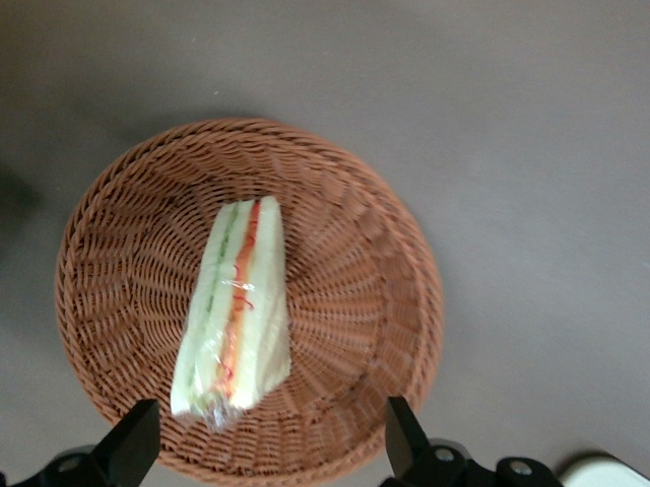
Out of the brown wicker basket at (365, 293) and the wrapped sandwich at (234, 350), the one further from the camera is the brown wicker basket.
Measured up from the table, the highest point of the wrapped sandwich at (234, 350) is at 13 centimeters.
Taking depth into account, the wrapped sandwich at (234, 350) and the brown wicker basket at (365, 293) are 13 centimeters apart.
